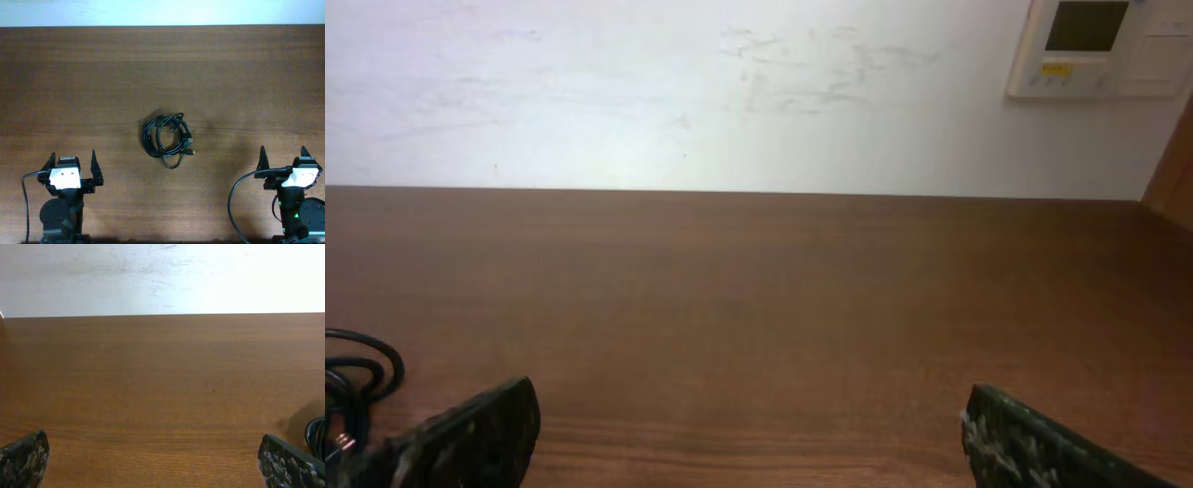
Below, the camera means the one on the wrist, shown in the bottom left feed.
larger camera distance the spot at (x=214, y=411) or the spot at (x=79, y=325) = the spot at (x=79, y=325)
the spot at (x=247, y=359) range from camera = 16.8 inches
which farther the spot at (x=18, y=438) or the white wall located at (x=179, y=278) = the white wall located at (x=179, y=278)
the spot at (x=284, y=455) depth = 3.1 inches
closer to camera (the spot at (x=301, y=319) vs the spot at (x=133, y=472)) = the spot at (x=133, y=472)
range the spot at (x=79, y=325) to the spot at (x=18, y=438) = 14.1 inches
